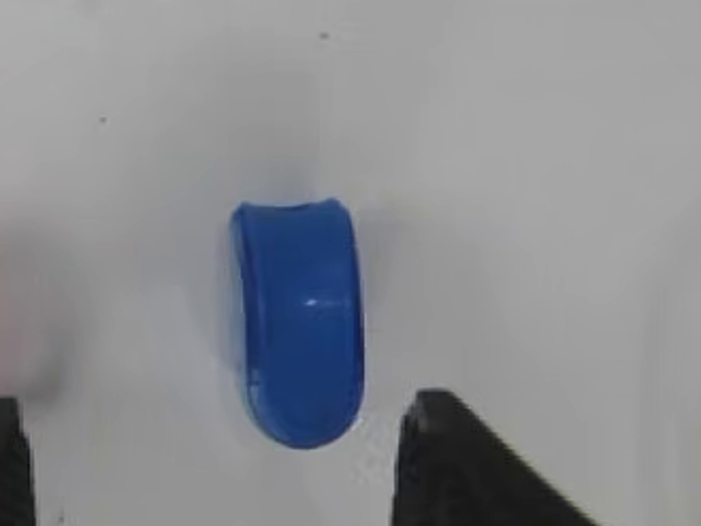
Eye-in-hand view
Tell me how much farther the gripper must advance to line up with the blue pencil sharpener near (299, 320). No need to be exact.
0.04 meters
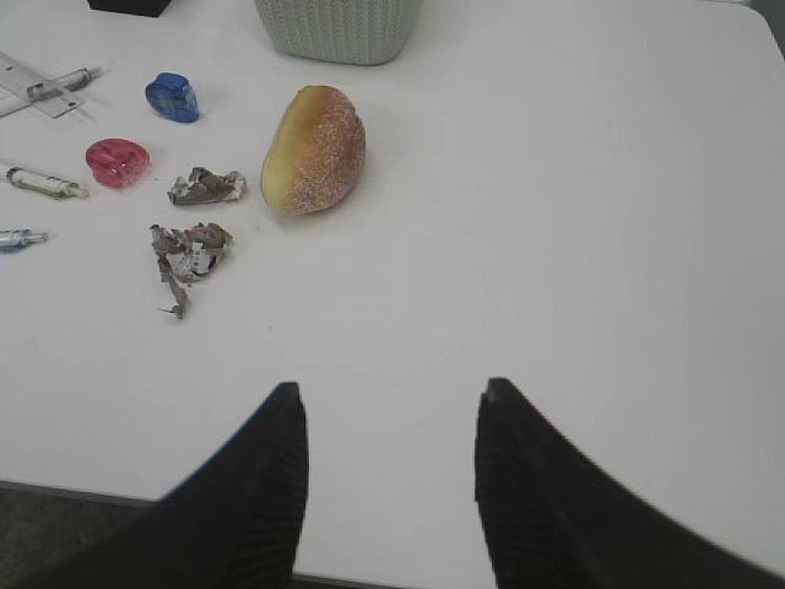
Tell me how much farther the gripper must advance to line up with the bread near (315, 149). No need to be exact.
0.30 meters
